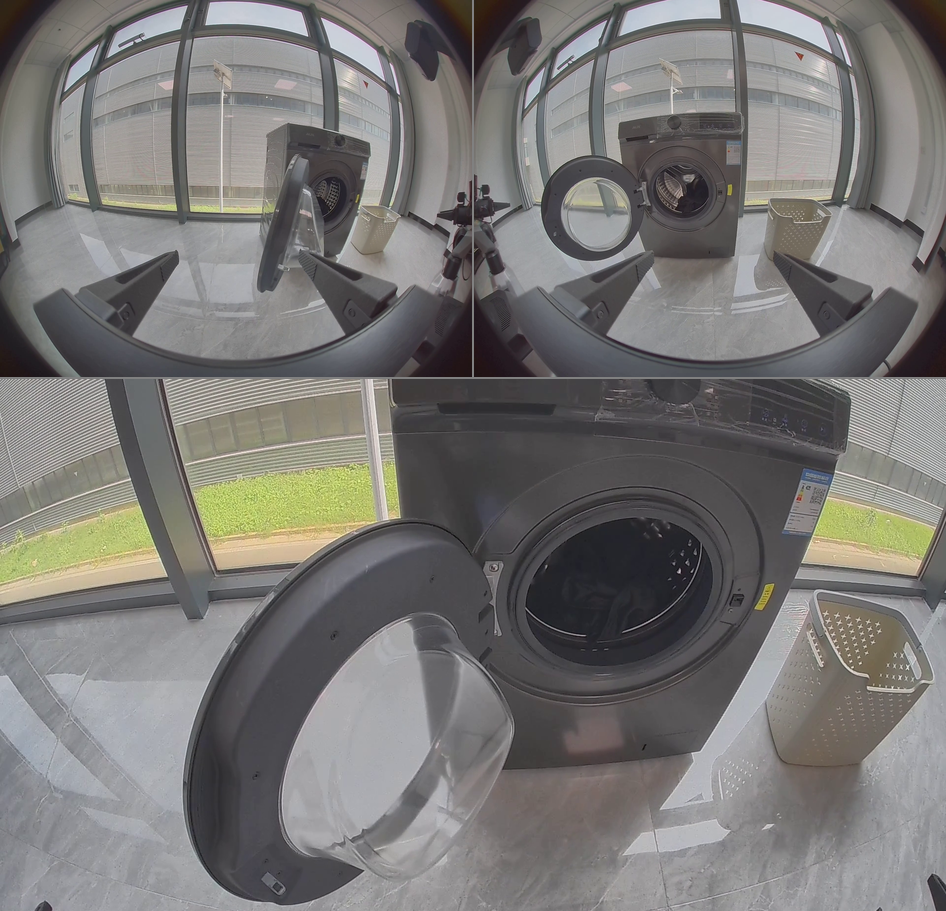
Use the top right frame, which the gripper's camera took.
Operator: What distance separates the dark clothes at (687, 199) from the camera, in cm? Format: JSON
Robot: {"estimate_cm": 70.8}
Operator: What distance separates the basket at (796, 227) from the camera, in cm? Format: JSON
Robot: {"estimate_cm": 59.9}
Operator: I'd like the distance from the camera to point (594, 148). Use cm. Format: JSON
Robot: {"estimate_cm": 98.8}
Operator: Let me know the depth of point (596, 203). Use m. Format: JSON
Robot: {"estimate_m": 0.398}
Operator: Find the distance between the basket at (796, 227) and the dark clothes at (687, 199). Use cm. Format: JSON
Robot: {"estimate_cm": 62.5}
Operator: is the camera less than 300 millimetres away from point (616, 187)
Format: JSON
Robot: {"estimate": false}
